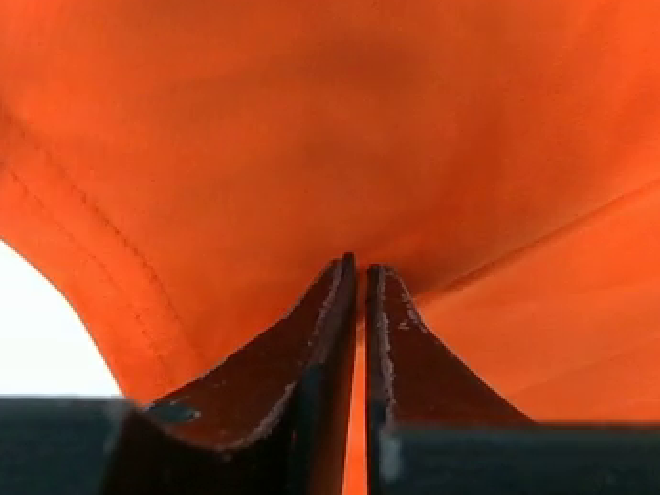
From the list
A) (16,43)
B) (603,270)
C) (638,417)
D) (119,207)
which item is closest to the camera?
(16,43)

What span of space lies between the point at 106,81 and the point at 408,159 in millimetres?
58

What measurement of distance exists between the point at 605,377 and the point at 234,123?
0.116 meters

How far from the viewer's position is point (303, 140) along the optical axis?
144mm

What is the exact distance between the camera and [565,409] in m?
0.196

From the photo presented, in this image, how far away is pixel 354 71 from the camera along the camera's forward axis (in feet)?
0.446

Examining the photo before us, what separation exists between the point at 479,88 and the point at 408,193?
0.085 feet

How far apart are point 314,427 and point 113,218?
87 millimetres

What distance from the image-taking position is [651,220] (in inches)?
6.32

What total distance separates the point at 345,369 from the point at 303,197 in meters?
0.061

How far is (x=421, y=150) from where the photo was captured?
14.6 cm

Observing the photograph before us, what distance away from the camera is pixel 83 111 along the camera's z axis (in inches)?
5.35

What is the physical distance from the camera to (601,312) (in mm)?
176

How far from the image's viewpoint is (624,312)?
0.176 m

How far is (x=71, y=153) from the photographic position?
0.140 m

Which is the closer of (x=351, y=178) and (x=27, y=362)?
(x=351, y=178)

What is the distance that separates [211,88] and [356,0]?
0.031 m

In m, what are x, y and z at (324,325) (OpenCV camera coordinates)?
(-0.001, 0.011, 0.108)

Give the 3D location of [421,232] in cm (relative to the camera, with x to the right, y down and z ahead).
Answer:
(1.9, -0.3, 15.6)

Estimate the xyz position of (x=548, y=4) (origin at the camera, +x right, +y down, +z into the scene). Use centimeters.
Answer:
(4.0, -4.4, 13.1)

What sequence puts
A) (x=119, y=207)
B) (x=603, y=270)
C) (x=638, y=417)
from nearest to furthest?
(x=119, y=207), (x=603, y=270), (x=638, y=417)

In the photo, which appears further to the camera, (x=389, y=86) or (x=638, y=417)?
(x=638, y=417)
